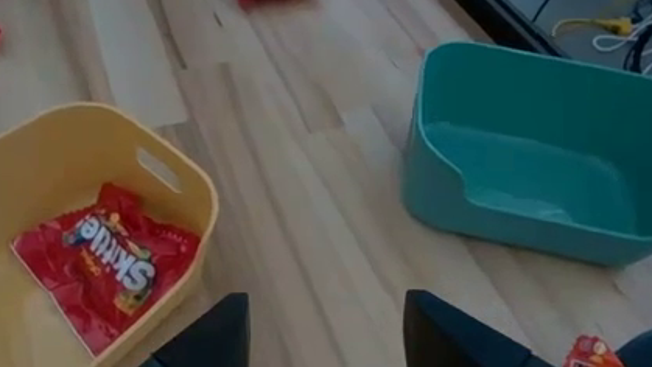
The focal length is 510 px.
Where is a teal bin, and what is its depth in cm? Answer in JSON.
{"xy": [551, 154], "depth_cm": 32.3}
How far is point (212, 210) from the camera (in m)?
0.21
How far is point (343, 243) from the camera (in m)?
0.28
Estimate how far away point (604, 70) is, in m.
0.28
